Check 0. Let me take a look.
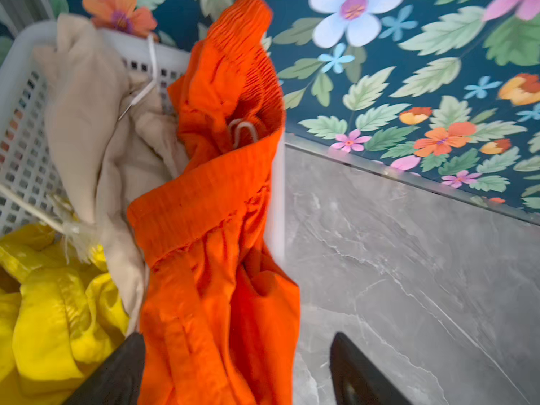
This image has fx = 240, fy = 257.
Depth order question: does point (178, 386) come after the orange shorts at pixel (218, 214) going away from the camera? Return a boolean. false
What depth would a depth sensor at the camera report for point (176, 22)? 282mm
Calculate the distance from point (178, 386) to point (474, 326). 494mm
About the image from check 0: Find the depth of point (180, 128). 259mm
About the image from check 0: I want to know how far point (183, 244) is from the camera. 168mm
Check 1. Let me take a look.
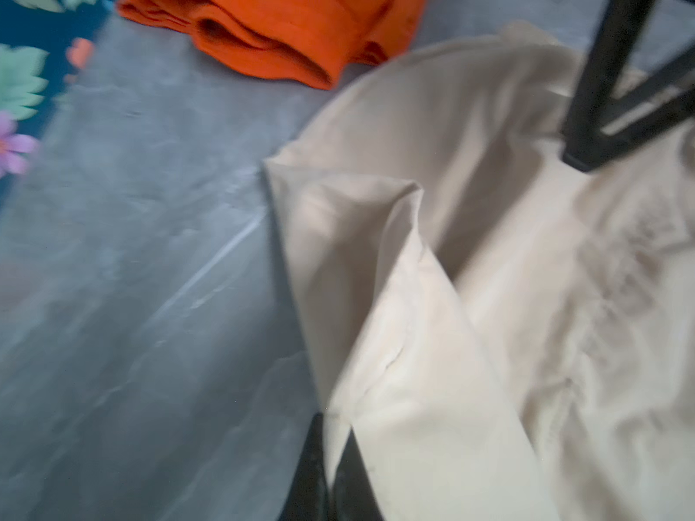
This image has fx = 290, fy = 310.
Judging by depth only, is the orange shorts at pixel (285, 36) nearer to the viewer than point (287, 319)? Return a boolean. false
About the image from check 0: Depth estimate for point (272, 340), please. 170mm
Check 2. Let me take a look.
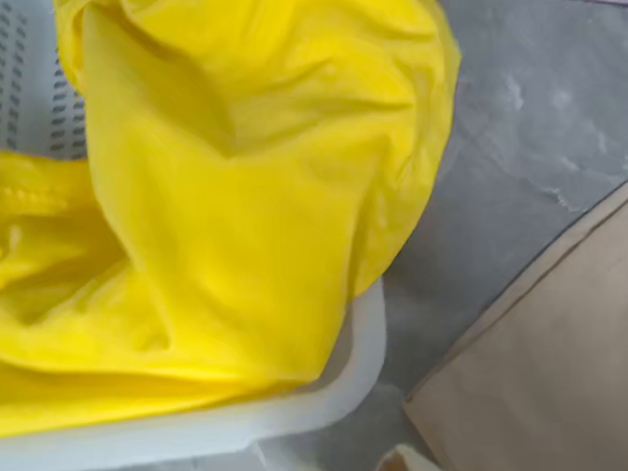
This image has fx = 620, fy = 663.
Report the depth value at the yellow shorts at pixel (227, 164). 251mm
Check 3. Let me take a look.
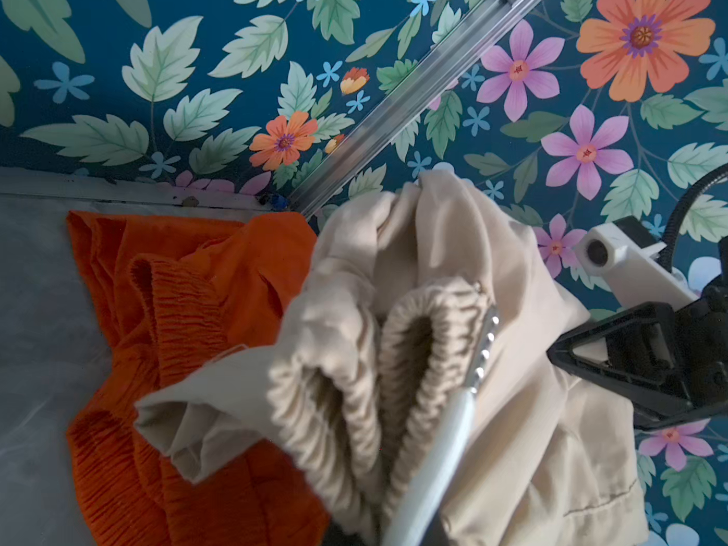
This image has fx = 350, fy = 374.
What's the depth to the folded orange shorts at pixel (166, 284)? 220mm
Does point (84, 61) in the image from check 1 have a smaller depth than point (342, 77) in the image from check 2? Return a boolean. false
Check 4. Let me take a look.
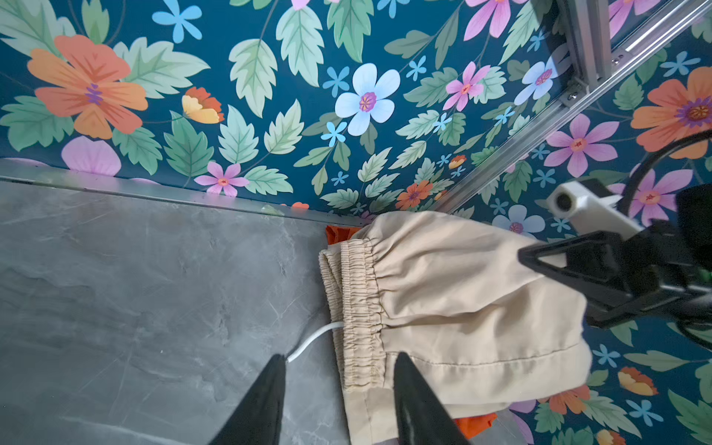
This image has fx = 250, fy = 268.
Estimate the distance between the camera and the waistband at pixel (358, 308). 265mm
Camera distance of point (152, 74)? 219mm
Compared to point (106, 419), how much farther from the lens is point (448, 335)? 83mm
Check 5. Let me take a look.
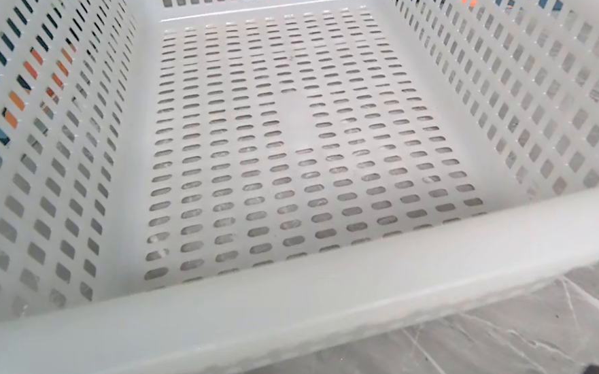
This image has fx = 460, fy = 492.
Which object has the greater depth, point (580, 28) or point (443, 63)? point (443, 63)
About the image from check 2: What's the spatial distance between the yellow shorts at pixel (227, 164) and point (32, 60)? 282mm
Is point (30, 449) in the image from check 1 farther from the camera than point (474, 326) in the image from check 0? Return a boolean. false
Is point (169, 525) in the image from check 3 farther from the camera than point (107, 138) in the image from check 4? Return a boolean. false
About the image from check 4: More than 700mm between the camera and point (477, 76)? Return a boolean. false
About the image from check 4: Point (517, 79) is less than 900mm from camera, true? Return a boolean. true
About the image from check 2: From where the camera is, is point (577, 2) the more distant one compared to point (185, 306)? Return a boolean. true
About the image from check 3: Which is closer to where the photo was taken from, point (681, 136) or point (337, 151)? point (681, 136)
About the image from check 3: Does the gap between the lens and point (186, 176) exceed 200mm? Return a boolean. true
